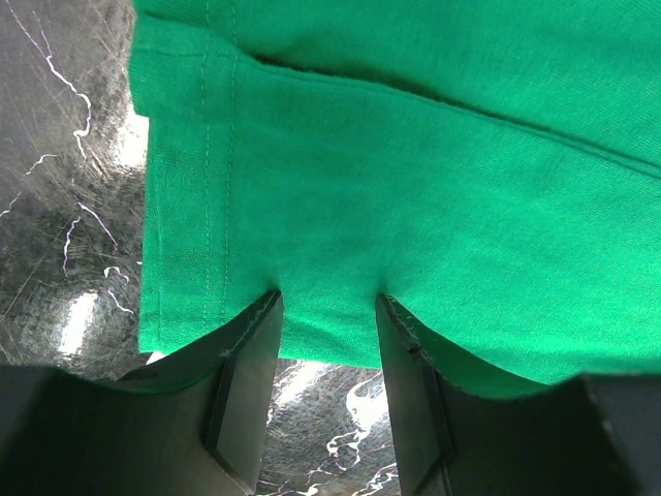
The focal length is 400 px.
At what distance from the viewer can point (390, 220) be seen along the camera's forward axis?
0.133 metres

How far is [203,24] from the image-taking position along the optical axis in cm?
9.3

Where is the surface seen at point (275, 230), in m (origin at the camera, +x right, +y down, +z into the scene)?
(-0.019, -0.007, 0.131)

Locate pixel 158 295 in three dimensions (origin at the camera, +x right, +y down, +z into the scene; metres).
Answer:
(-0.061, 0.015, 0.142)

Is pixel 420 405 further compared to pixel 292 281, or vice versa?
pixel 292 281

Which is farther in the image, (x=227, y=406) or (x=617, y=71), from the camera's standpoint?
(x=617, y=71)

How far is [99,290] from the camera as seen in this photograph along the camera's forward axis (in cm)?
14.1

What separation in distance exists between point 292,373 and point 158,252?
0.082 meters

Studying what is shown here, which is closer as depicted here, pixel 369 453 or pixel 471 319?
pixel 471 319

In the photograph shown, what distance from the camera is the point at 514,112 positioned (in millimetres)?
112

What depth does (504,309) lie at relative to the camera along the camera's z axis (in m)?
0.161

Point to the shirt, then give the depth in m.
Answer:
(413, 155), 0.117 m

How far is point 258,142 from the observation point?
0.111 m

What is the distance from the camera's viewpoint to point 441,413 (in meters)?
0.071

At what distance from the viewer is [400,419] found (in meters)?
0.108

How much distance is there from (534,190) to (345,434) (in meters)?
0.159

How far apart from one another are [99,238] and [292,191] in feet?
0.211

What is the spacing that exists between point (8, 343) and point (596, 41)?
21.9 cm
